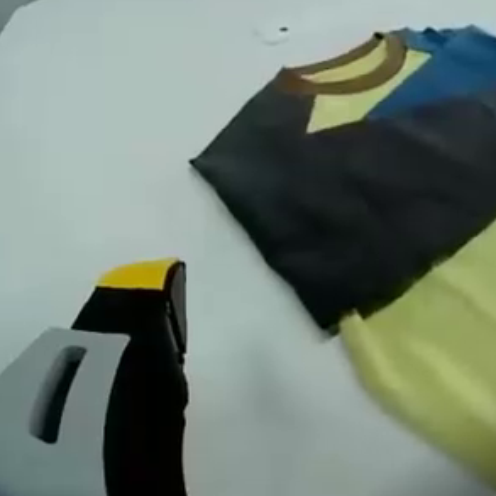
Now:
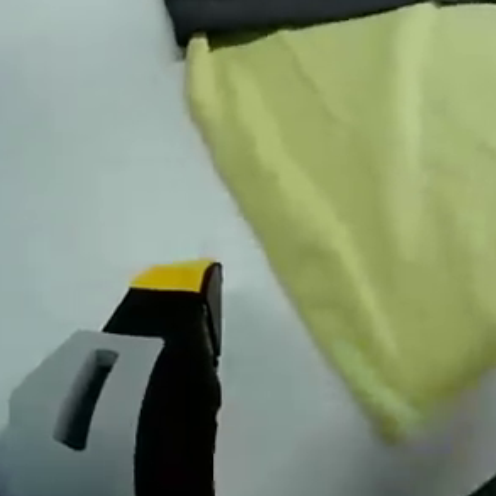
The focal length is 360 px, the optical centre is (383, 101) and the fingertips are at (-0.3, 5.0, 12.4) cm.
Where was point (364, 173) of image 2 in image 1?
out of view
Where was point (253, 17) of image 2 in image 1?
[395, 261]
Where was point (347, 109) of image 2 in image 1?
out of view
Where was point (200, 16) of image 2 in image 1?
[333, 279]
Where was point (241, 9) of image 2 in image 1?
[375, 252]
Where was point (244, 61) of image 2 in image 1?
[412, 324]
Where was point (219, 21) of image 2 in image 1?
[361, 281]
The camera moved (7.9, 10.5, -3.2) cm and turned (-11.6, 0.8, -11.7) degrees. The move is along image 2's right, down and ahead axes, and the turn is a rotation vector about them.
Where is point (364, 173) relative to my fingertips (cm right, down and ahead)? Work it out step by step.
Match in image 1: out of view, so can't triangulate
Estimated depth ≈ 18.2 cm
Right of the camera = (x − centre x) × depth ÷ focal length = (364 − 383) × 18.2 ÷ 360 = -1.0 cm
Down from the camera = (y − centre y) × depth ÷ focal length = (173 − 101) × 18.2 ÷ 360 = 3.6 cm
From the fingertips = (right, down, depth) − fingertips = (-1.0, 3.6, 18.2) − (-0.3, 5.0, 12.4) = (-0.7, -1.4, 5.8) cm
If I closed now, would that point be between the fingertips? no
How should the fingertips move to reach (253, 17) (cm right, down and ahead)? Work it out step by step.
Match in image 1: (395, 261)
Lens distortion: too large to triangulate
Estimated depth ≈ 22.7 cm
Right of the camera ≈ -8.8 cm
Down from the camera ≈ -5.6 cm
From the fingertips = (right, down, depth) − fingertips = (-8.8, -5.6, 22.7) − (-0.3, 5.0, 12.4) = (-8.5, -10.6, 10.3) cm
If I closed now, would that point be between the fingertips? no
